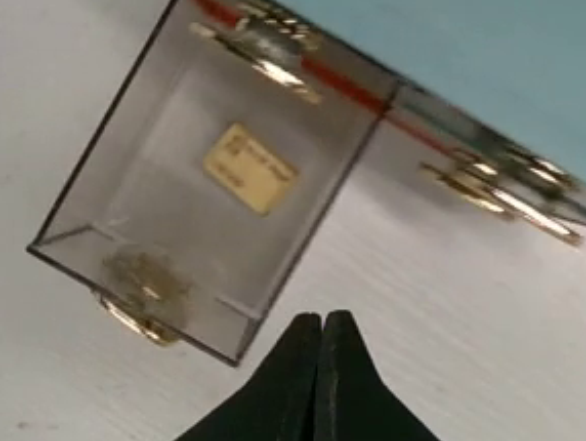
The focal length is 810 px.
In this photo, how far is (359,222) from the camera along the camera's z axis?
33.4 cm

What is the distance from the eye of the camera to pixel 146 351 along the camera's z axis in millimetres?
341

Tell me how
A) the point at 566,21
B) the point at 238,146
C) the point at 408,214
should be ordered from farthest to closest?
the point at 408,214, the point at 238,146, the point at 566,21

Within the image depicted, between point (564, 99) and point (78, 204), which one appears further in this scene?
point (78, 204)

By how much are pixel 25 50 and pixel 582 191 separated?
232mm

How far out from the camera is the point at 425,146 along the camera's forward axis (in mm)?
331

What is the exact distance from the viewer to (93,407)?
34.4 cm

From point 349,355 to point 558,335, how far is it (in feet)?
0.796

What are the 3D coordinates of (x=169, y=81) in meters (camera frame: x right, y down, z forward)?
(-0.049, -0.056, 0.332)

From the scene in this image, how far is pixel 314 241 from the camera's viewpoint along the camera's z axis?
0.336 m

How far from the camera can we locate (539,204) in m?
0.214

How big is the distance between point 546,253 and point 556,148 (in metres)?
0.158

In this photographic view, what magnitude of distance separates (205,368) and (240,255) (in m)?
0.050

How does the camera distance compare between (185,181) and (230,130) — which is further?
(185,181)

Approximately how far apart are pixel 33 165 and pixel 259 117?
93mm

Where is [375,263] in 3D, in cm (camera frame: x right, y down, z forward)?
(3.5, 1.8, 33.5)

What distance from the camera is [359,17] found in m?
0.183

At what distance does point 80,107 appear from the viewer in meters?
0.334

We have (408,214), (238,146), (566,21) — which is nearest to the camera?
(566,21)

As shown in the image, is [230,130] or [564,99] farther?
[230,130]

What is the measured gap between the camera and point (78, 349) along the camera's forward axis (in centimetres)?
34.2

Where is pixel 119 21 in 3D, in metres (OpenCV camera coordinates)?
(-0.069, -0.080, 0.331)

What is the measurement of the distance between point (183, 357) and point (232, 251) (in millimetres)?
49
